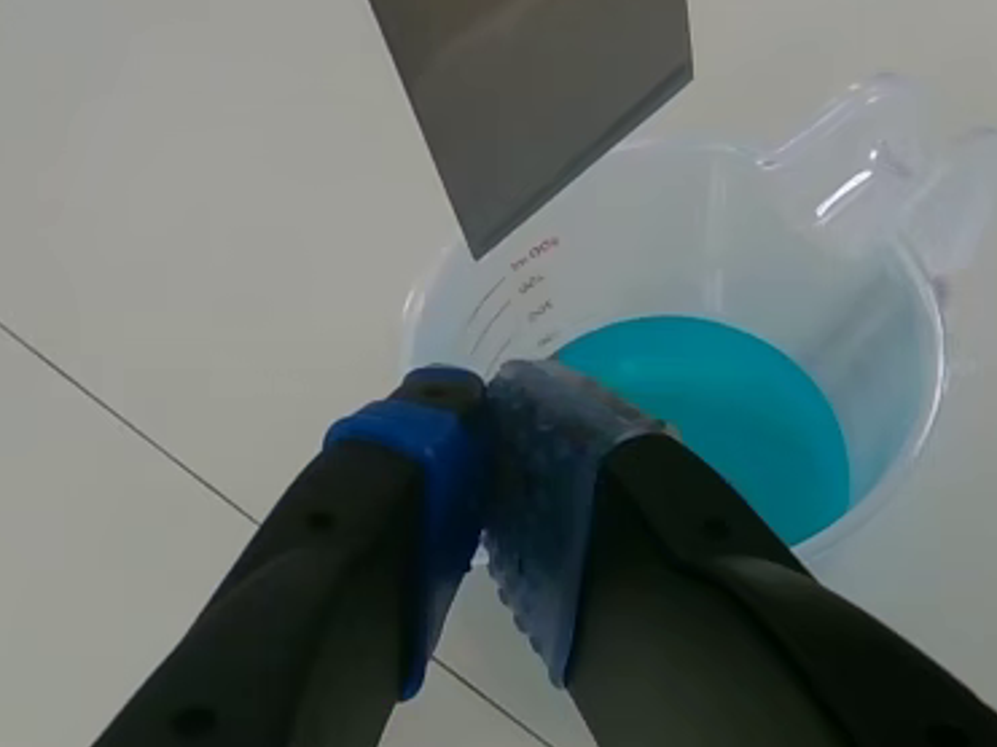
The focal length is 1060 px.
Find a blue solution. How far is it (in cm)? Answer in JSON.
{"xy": [713, 423], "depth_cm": 24.5}
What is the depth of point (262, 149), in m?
0.357
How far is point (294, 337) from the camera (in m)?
0.319
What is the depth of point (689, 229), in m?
0.228
